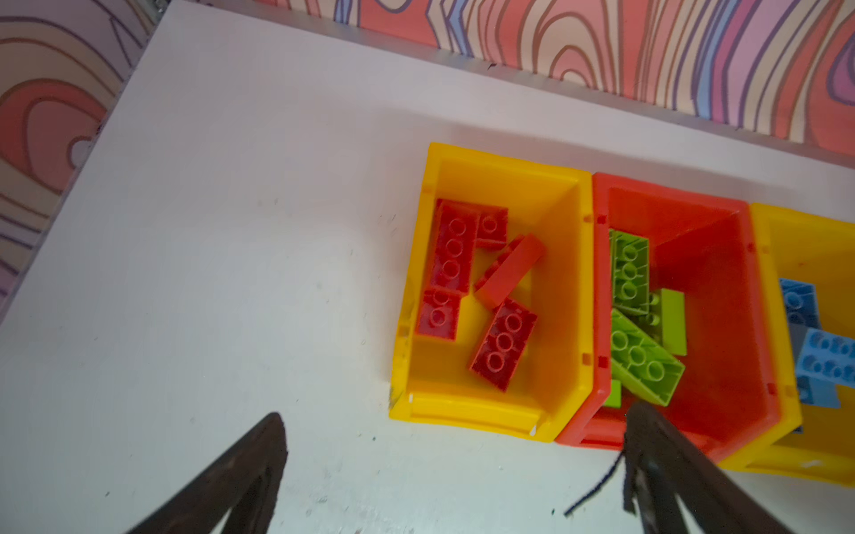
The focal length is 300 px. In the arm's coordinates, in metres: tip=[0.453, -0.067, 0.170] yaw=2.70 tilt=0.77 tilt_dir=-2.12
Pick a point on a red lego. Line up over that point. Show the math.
Red lego: pixel (509, 332)
Going straight down, the gripper lands at: (409, 395)
Gap right in the picture ≈ 0.081 m
Gap up in the picture ≈ 0.040 m
Picture right, in the arm's axes = (cos(yaw), sin(yaw)) = (cos(2.70), sin(2.70)) = (-0.904, 0.427)
Picture up, in the arm's axes = (-sin(yaw), cos(yaw)) = (-0.427, -0.904)
Move = gap right · picture right + gap up · picture up = 0.081 · (-0.904, 0.427) + 0.040 · (-0.427, -0.904) = (-0.090, -0.002) m
Target = tip + move = (0.453, -0.067) + (-0.090, -0.002) = (0.363, -0.069) m
Distance to move = √((-0.090)² + (-0.002)²) = 0.090 m
Lined up before the move (within 0.02 m)? 0.090 ≥ 0.02, so no
